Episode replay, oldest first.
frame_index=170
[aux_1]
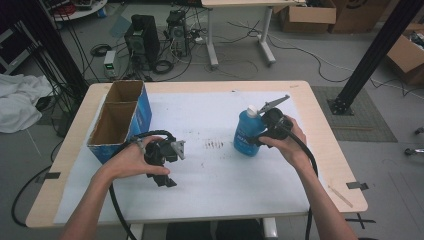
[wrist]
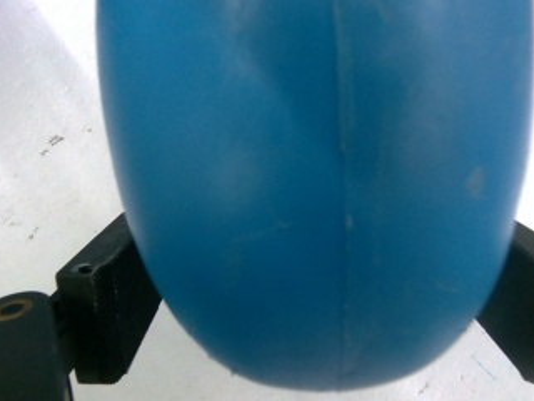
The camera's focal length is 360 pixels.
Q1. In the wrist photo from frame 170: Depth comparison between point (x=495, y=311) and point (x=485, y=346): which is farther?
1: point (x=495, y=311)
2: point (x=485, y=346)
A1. 2

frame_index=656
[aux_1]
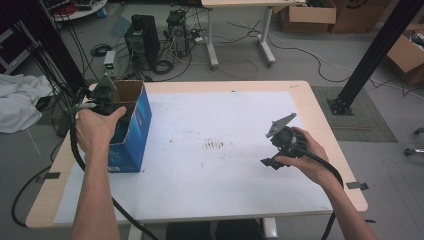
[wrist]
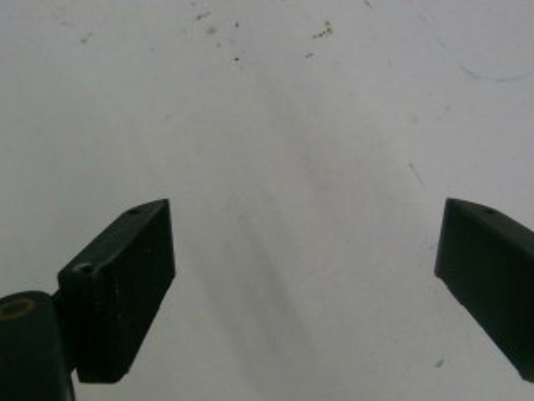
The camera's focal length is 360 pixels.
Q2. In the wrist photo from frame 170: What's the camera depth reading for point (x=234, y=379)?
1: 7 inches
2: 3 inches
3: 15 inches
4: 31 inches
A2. 1

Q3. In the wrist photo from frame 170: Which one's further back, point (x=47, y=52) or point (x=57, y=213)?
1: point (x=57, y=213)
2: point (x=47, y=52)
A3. 2

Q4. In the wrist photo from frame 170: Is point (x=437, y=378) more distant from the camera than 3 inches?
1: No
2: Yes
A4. 2

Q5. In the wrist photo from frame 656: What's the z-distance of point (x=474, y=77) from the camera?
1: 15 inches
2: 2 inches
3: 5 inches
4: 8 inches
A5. 4

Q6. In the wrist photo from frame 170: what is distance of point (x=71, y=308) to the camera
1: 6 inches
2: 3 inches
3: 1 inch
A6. 2

